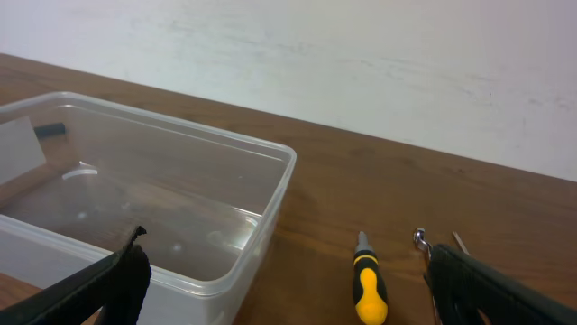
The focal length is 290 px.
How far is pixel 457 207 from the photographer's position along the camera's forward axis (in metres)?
0.43

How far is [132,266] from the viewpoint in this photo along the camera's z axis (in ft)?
0.28

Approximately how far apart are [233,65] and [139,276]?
22.68 inches

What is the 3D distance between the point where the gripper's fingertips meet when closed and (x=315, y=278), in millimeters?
215

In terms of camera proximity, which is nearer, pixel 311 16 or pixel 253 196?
pixel 253 196

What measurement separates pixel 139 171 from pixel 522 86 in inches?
24.56

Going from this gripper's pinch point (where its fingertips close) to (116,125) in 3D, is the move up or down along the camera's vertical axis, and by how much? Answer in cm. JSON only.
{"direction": "up", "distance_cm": 7.8}

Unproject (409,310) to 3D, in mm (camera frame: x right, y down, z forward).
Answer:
(117, 140, 274)

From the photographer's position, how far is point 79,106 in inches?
13.72

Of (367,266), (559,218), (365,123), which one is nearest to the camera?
(367,266)

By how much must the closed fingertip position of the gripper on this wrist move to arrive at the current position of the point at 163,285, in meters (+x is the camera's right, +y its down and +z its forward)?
(-0.074, 0.041, 0.082)

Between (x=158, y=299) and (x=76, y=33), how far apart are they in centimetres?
74.8

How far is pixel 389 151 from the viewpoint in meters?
0.56

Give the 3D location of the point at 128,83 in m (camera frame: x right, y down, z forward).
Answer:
(-0.369, -0.182, 0.682)

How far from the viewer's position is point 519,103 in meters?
0.51

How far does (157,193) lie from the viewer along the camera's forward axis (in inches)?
14.48

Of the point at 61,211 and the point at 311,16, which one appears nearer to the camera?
the point at 61,211

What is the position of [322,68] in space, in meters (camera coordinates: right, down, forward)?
(0.071, -0.180, 0.566)

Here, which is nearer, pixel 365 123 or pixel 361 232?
pixel 361 232

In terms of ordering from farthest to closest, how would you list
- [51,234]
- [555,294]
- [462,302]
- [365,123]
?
1. [365,123]
2. [555,294]
3. [51,234]
4. [462,302]

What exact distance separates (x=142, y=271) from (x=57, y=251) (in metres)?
0.16

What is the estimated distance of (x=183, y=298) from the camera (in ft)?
0.59

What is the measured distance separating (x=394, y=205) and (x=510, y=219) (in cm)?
17.5

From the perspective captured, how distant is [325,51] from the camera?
1.807ft

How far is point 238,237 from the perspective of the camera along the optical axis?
32.3 centimetres

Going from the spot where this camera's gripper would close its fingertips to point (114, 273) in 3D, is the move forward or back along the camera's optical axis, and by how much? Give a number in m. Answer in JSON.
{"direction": "back", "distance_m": 0.017}

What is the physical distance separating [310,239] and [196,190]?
153 millimetres
